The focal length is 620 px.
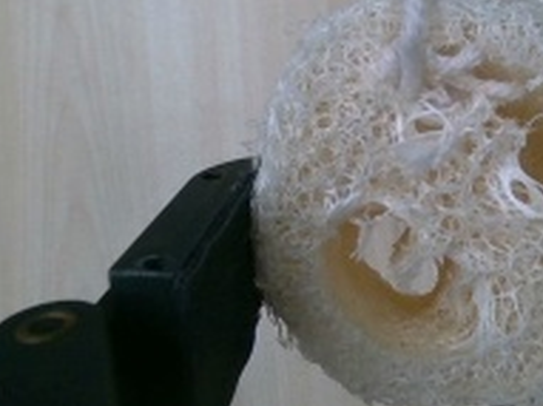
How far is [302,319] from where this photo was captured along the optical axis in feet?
0.26

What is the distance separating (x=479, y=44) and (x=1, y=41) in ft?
0.91

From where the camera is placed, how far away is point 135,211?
0.29 metres

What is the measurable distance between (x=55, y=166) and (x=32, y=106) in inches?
1.12

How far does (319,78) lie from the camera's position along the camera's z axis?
0.07m

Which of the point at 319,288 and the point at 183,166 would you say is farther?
the point at 183,166

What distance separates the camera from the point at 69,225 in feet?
0.96

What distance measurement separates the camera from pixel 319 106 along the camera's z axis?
0.225 ft

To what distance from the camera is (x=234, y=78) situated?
0.27 metres

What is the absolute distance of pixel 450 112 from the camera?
0.07m

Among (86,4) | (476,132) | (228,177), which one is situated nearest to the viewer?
(476,132)

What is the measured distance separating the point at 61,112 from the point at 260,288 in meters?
0.23

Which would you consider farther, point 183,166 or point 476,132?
point 183,166

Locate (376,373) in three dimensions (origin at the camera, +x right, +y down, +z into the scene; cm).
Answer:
(1.3, 2.1, 7.6)

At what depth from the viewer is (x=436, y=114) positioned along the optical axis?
6.6 centimetres

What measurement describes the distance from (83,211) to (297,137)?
0.24 meters

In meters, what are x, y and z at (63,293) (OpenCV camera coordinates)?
(-0.087, 0.039, 0.294)

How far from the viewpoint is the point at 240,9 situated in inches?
10.70

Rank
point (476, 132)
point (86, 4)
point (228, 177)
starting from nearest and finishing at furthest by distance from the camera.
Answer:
point (476, 132)
point (228, 177)
point (86, 4)

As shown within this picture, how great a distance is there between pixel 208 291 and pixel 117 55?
9.11 inches

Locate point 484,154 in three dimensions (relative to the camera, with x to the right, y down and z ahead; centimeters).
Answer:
(2.4, -0.5, 6.6)

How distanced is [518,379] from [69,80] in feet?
0.85

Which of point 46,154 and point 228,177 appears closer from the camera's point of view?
point 228,177
